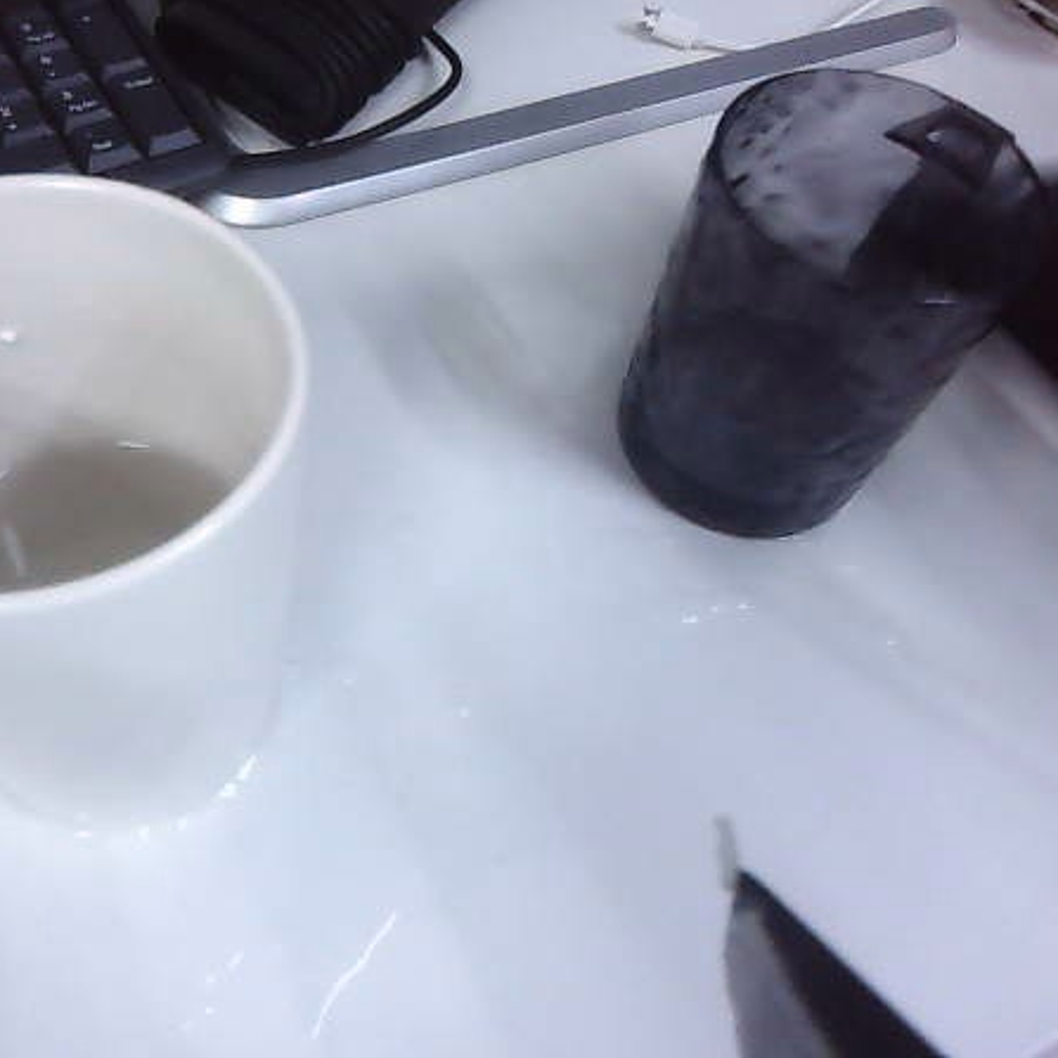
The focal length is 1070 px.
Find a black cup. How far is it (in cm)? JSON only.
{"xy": [865, 223], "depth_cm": 22.8}
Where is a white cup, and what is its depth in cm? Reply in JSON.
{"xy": [8, 408], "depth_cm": 21.6}
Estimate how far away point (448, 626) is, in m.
0.280
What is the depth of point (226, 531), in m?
0.151
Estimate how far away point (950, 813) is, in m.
0.264
